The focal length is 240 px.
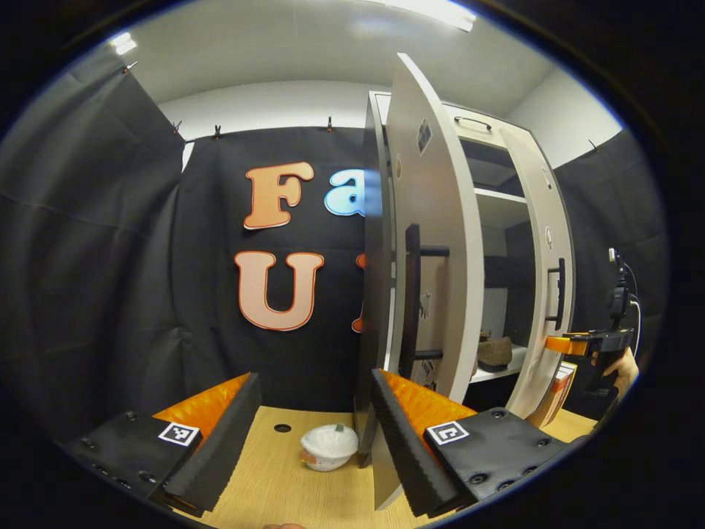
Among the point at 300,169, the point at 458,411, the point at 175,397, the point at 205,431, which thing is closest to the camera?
the point at 205,431

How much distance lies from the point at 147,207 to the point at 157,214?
5.8 centimetres

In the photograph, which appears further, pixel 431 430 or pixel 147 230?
pixel 147 230

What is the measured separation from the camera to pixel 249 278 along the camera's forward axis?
0.748 m

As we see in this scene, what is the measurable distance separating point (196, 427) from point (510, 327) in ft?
2.914

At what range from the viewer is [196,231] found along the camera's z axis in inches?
27.77

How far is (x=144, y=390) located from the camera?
412 millimetres

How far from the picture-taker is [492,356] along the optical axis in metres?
0.426

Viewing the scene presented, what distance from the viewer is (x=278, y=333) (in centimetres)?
75.8

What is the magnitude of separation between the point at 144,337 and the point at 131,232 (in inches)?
14.99

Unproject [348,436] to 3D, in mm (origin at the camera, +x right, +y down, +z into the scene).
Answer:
(13, 452, 410)

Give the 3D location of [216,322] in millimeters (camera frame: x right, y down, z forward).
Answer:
(-492, 244, 731)

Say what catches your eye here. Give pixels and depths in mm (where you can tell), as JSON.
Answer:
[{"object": "wooden table", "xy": [286, 485]}, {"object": "brown shoe", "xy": [495, 353], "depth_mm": 423}, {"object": "black handle", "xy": [410, 301]}, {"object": "white lidded bowl", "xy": [328, 446]}, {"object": "white shoe cabinet", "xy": [495, 213], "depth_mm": 568}]

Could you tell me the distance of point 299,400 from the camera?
75.2cm

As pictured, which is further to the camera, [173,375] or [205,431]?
[173,375]

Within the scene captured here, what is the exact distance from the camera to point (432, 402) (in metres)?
0.099

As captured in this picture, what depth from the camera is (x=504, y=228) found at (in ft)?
2.302

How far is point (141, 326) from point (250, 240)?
0.513 meters
